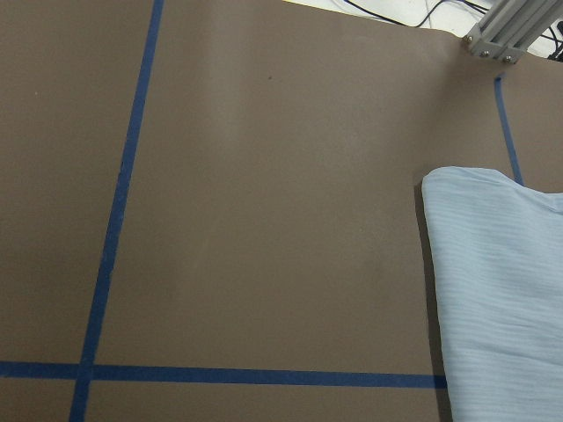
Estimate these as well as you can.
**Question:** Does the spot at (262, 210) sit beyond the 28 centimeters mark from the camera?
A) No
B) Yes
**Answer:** B

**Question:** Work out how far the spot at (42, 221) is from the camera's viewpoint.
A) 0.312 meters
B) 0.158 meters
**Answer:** A

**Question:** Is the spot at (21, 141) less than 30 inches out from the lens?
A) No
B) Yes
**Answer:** B

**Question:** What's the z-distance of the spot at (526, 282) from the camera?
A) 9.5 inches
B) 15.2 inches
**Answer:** B

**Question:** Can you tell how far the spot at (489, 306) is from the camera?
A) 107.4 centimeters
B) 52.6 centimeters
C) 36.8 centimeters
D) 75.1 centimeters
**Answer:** C

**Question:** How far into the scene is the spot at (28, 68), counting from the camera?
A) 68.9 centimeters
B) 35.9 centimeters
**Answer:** B

